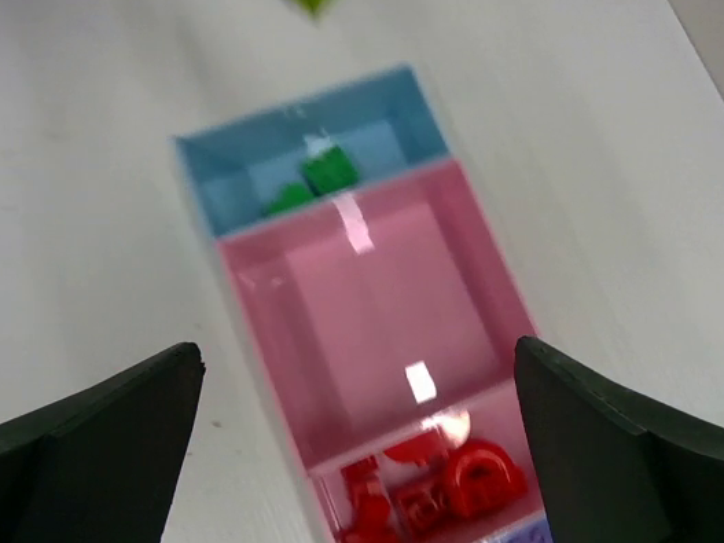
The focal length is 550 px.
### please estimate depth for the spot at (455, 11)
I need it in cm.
46.3

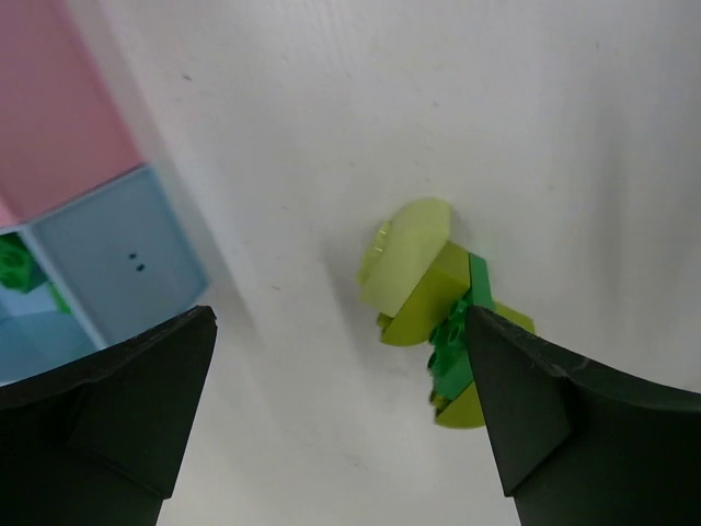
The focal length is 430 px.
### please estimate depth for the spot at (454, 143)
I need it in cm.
18.0

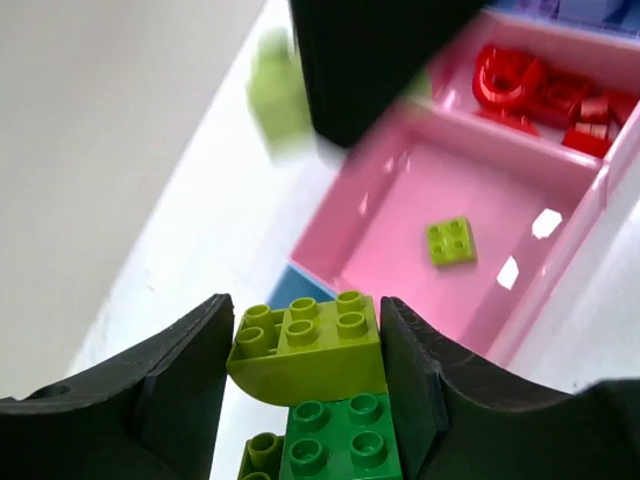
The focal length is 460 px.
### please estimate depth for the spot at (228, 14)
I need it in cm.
52.6

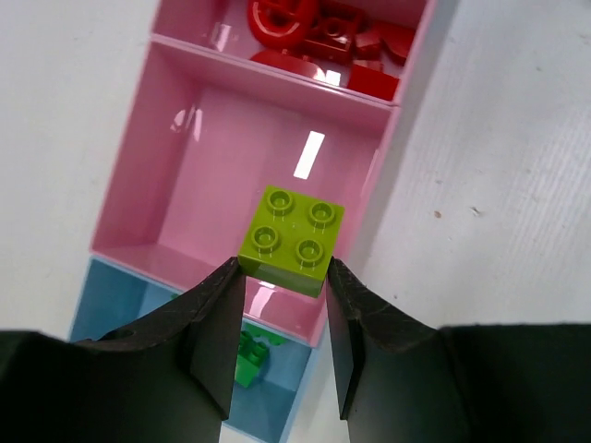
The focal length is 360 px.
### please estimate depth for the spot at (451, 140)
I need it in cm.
26.7

